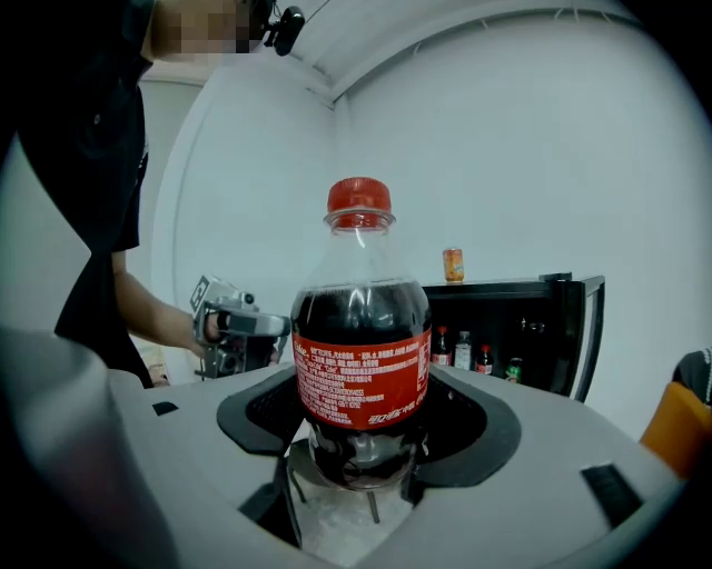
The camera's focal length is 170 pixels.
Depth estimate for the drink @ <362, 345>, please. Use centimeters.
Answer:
The drink @ <362, 345> sits about 6.4 centimeters away.
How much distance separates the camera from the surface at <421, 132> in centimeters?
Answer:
Around 76.0 centimeters.
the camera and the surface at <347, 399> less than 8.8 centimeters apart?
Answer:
Yes
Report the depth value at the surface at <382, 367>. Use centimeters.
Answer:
The camera is 6.5 centimeters from the surface at <382, 367>.
